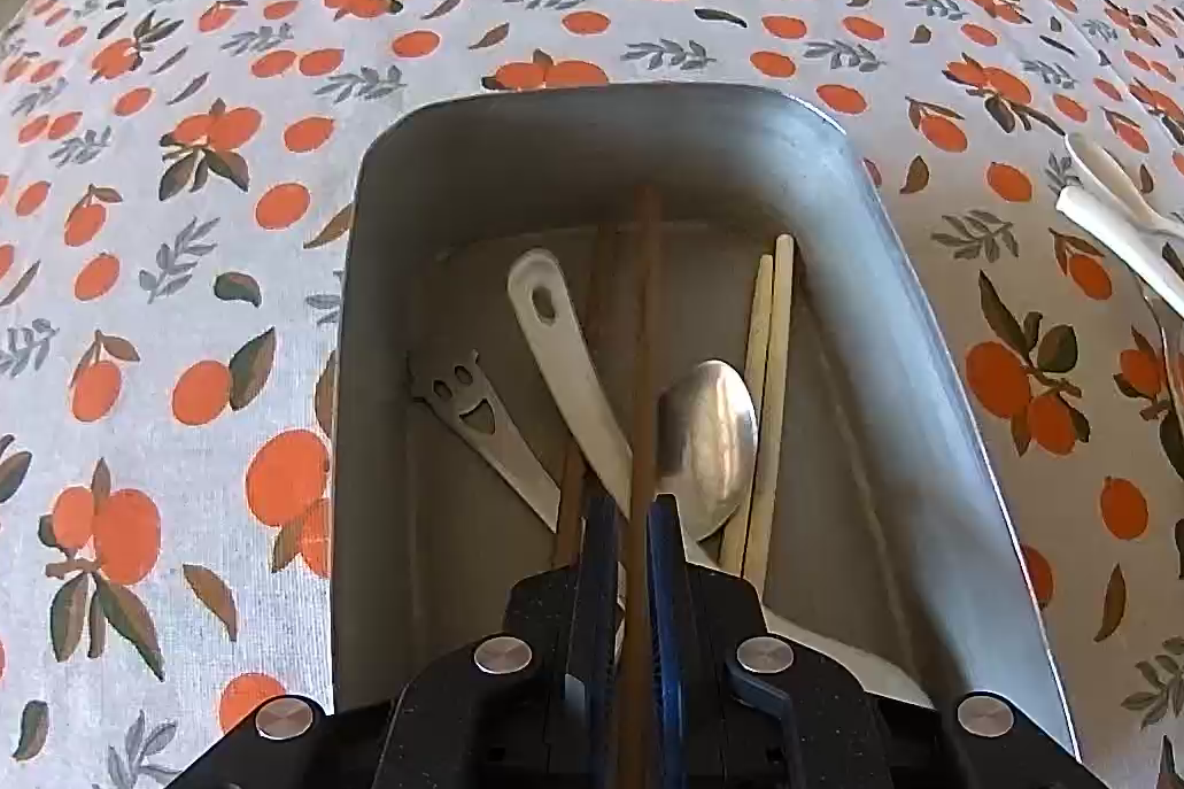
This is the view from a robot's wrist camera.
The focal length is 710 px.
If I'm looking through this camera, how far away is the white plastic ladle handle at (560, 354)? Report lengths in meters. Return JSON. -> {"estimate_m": 0.170}
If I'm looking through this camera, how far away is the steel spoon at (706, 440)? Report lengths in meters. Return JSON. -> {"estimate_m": 0.161}
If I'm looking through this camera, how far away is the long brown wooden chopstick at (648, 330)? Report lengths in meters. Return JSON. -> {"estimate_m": 0.193}
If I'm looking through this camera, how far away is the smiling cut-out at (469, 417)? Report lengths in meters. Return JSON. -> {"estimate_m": 0.180}
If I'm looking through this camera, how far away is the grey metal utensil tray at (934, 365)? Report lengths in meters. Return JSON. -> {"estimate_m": 0.140}
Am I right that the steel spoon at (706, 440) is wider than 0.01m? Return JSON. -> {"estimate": true}
